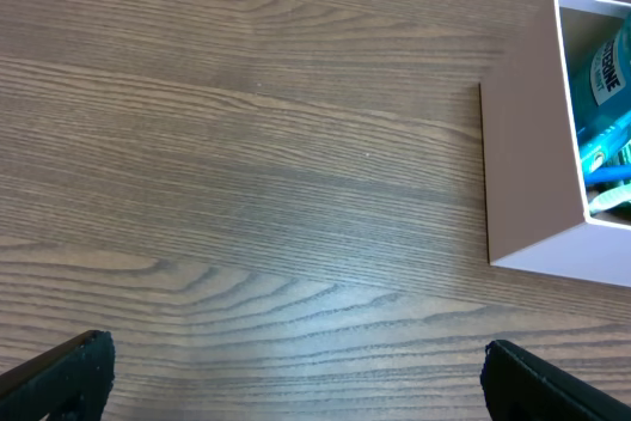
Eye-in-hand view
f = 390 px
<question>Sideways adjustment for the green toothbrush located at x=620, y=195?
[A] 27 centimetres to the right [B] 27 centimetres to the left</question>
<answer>A</answer>
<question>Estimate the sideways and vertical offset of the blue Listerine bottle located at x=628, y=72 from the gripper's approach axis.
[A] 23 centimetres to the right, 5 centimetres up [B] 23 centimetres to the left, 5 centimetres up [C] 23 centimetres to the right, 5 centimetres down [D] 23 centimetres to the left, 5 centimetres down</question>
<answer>A</answer>
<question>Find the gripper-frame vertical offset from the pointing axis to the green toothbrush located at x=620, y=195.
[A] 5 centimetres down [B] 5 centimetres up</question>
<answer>A</answer>
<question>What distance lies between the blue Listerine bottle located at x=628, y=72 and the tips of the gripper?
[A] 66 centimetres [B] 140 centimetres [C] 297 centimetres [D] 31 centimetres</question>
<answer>D</answer>
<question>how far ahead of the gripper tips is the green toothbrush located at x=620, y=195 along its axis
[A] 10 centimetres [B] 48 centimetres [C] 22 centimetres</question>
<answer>C</answer>
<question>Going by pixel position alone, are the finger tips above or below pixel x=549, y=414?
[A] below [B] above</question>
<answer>B</answer>
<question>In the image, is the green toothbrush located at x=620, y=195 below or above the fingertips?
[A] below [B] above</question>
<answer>B</answer>
